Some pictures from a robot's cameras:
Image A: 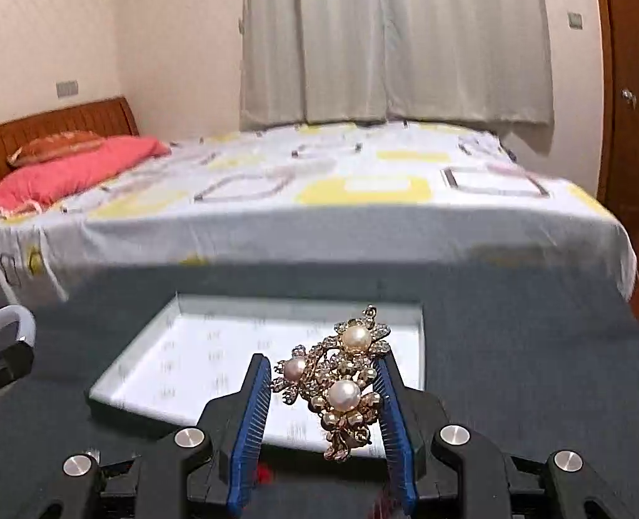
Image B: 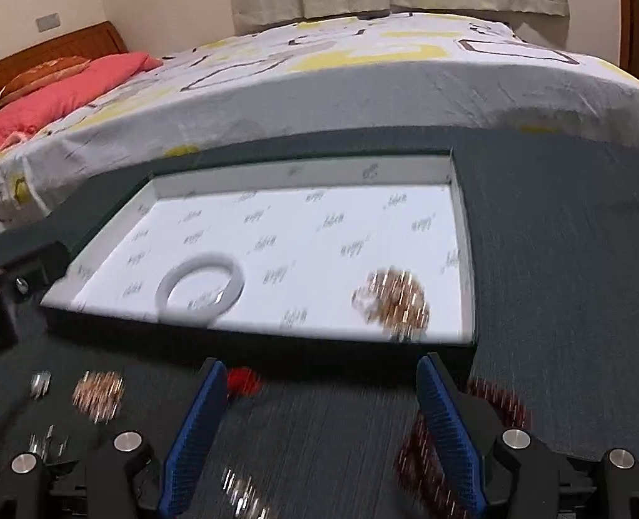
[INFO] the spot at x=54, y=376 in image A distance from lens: 0.39 meters
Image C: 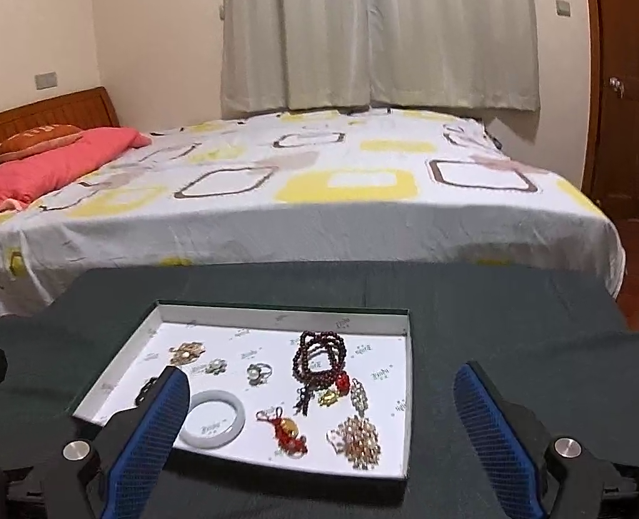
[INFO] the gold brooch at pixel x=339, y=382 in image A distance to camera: 0.11 meters
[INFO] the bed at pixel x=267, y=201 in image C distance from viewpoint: 0.68 meters
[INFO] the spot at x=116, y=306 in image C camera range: 0.55 meters
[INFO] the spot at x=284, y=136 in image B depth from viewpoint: 0.56 meters
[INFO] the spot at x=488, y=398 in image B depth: 0.16 meters
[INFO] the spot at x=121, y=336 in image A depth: 0.47 meters
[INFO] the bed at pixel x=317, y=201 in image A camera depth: 0.70 meters
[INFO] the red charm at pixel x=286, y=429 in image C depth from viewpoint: 0.31 meters
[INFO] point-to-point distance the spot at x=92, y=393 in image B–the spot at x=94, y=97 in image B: 1.39 meters
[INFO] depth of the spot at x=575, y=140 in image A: 1.72 meters
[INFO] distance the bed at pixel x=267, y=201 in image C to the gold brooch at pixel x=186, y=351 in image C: 0.33 meters
